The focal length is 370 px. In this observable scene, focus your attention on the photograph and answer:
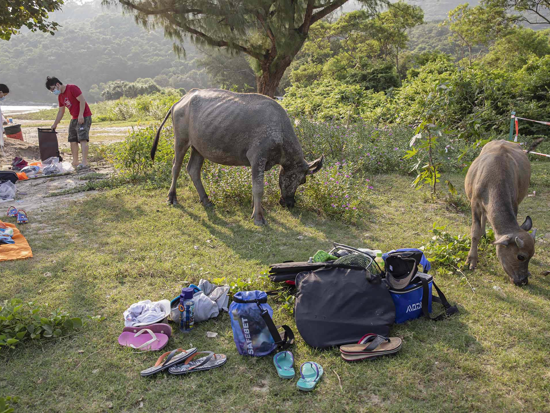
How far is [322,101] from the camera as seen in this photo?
1600cm

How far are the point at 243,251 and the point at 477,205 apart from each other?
10.6ft

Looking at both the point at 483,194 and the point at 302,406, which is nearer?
the point at 302,406

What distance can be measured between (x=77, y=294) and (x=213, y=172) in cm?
432

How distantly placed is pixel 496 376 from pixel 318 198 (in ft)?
14.4

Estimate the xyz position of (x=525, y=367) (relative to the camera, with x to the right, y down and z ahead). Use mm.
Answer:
(2093, 1342, 3160)

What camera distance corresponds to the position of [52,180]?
29.7 ft

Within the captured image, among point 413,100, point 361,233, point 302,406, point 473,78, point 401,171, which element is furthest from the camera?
point 413,100

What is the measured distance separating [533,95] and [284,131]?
13.1 meters

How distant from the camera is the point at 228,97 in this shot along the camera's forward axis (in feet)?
22.2

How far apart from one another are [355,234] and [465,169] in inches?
97.5

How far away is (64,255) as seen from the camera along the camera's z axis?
5.14 meters

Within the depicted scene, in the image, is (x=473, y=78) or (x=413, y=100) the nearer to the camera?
(x=473, y=78)

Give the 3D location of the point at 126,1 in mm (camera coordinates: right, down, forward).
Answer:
(-5569, -7690, 13749)

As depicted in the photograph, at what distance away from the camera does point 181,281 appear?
14.6 ft

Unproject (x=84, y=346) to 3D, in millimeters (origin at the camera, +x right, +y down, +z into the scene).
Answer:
(-1731, 1271, 3318)

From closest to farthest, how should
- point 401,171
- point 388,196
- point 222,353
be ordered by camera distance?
point 222,353, point 388,196, point 401,171

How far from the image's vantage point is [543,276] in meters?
4.72

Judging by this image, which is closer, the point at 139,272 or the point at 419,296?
the point at 419,296

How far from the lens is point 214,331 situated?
3.62 meters

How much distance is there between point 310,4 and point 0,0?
10066 mm

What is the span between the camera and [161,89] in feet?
144

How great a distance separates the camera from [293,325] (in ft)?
12.2
